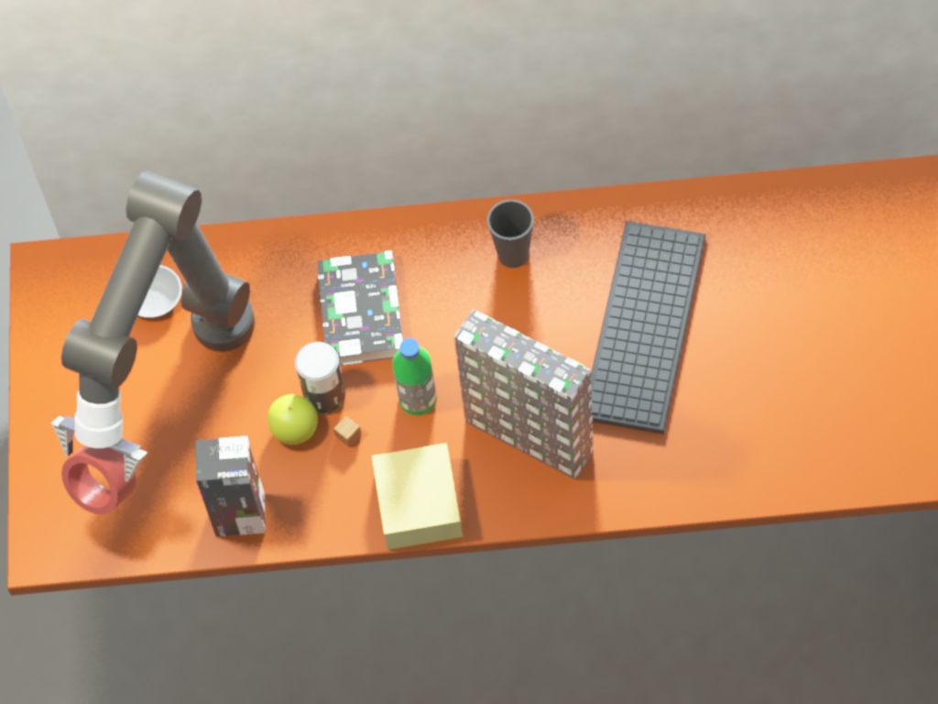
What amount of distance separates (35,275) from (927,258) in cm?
142.7

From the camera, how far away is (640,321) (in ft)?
13.431

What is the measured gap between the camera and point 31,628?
4947 millimetres

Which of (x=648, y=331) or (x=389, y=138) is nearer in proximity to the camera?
(x=648, y=331)

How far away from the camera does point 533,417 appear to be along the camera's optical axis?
3879 mm

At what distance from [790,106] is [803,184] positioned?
16.43 inches

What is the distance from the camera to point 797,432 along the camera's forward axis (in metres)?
4.005

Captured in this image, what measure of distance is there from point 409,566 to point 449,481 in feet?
3.451

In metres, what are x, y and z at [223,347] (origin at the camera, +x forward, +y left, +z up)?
(4.113, 0.387, 0.006)

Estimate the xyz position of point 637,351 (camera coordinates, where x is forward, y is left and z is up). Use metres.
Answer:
(4.069, -0.262, 0.001)

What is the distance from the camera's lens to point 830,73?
4513mm

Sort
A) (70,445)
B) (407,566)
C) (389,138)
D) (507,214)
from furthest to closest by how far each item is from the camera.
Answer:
(407,566) → (389,138) → (507,214) → (70,445)

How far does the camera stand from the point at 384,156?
4636 millimetres

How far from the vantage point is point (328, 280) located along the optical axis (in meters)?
4.142

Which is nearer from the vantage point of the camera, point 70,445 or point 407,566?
point 70,445

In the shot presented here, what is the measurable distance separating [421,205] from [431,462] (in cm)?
49.3

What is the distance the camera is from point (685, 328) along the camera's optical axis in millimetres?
4086
